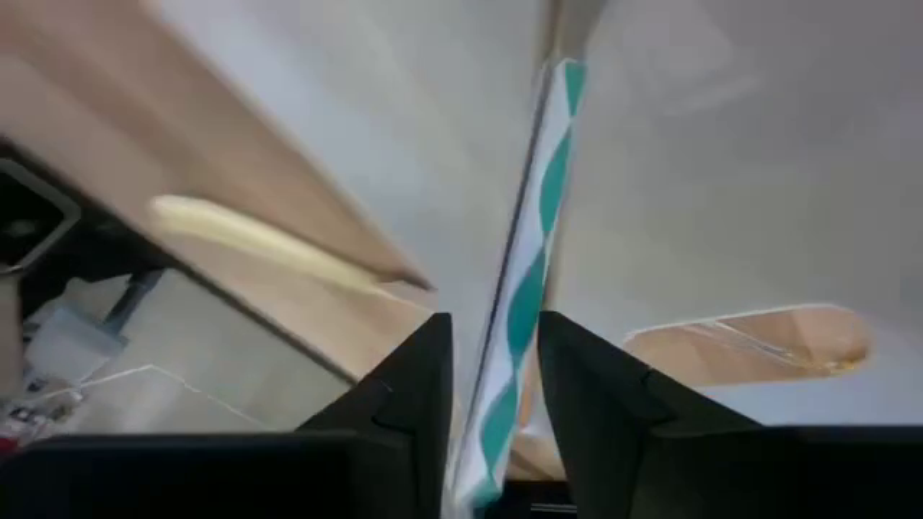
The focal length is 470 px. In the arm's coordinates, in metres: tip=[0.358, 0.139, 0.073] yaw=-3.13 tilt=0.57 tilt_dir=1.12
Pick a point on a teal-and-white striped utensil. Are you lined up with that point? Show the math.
Teal-and-white striped utensil: pixel (522, 260)
Where the gripper would land: (505, 336)
Offset right in the picture ≈ 0.000 m
Offset up in the picture ≈ 0.016 m
Picture right, in the arm's axes = (cos(yaw), sin(yaw)) = (cos(-3.13), sin(-3.13)) = (-1.000, -0.012)
Picture up, in the arm's axes = (-sin(yaw), cos(yaw)) = (0.012, -1.000)
Move = offset right × picture right + offset up × picture up = 0.000 × (-1.000, -0.012) + 0.016 × (0.012, -1.000) = (0.000, -0.016) m
Target = tip + move = (0.358, 0.139) + (0.000, -0.016) = (0.358, 0.123) m
Length of the move = √(0.000² + (-0.016)²) = 0.016 m
Lined up (within 0.02 m)? 0.016 < 0.02, so yes
